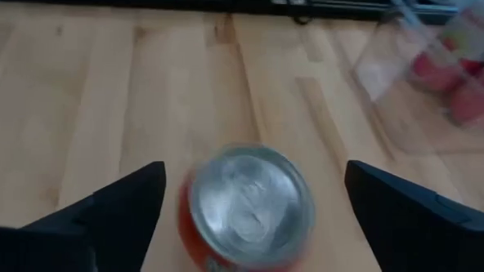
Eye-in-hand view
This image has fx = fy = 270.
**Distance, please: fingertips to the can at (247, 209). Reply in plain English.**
The gap between the jaw tips and the can at (247, 209) is about 2 cm.

